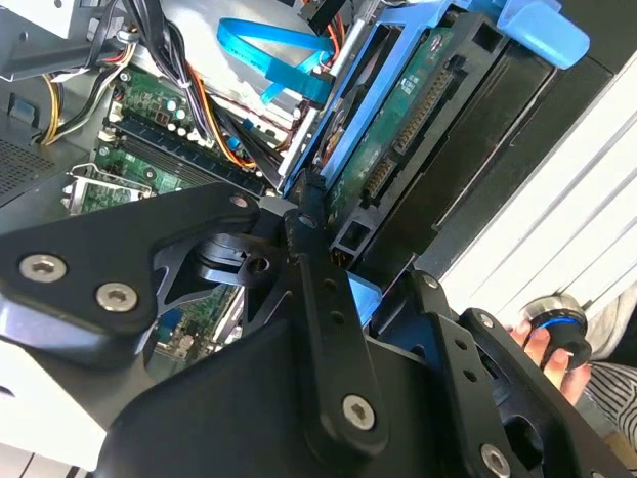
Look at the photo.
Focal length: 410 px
Input: How far into the scene is pixel (399, 262), counting from the camera? (Unit: centimeters) Digits only.
Output: 12.6
Input: depth from camera for pixel (524, 251)
(Unit: centimeters) Digits only.
Output: 41.5
Input: Estimate depth: pixel (184, 80). (Unit: centimeters) Digits only.
Output: 27.2
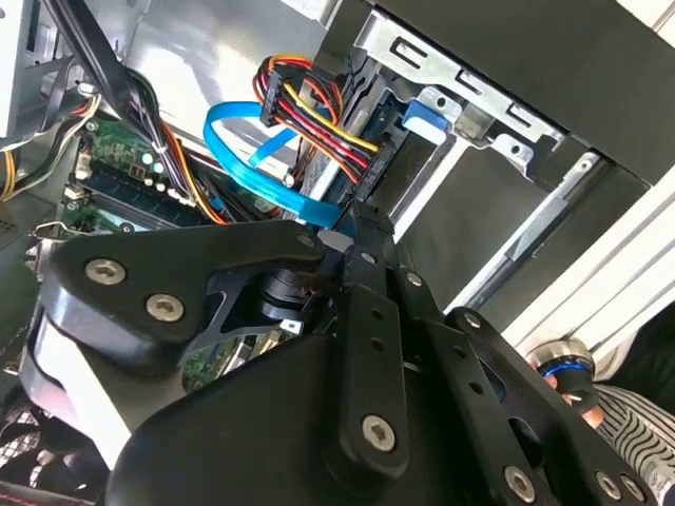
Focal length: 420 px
Input: How far into the scene is pixel (601, 72), counting from the camera? (Unit: centimeters) Digits only.
Output: 13.3
Input: depth from camera for pixel (282, 99)
(Unit: centimeters) Digits only.
Output: 16.1
Input: Estimate depth: pixel (668, 93). (Unit: centimeters) Digits only.
Output: 13.7
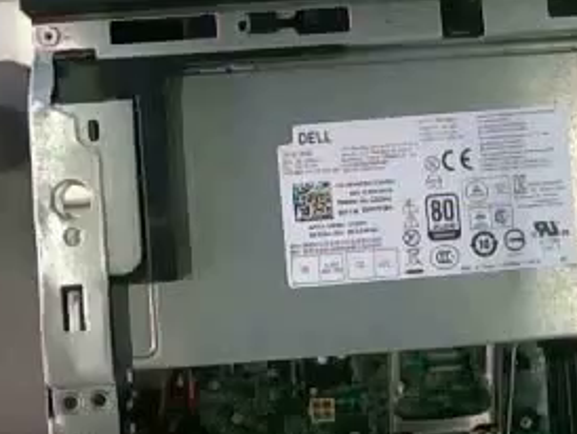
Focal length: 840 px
Input: How far into the scene is pixel (234, 159), counting from the camera? (Unit: centimeters) Digits only.
Output: 21.8
Input: depth from camera for pixel (556, 57)
(Unit: centimeters) Digits only.
Output: 22.3
Input: Estimate depth: pixel (321, 346). (Unit: centimeters) Digits only.
Output: 22.0
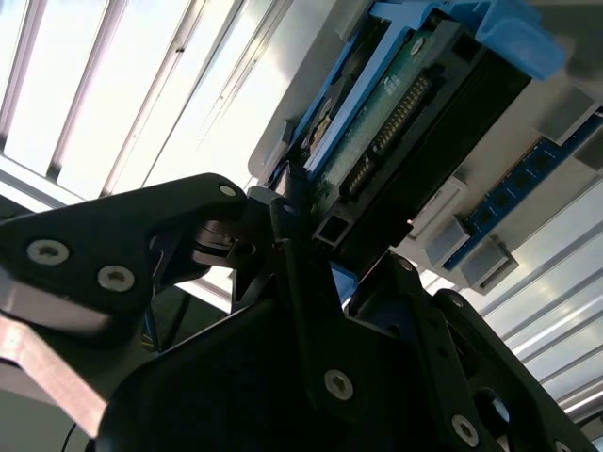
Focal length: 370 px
Input: How far into the scene is pixel (184, 224), counting from the camera? (Unit: centimeters) Digits only.
Output: 9.6
Input: depth from camera for pixel (98, 217)
(Unit: centimeters) Digits only.
Output: 8.1
Input: Estimate depth: pixel (229, 206). (Unit: centimeters) Digits only.
Output: 10.8
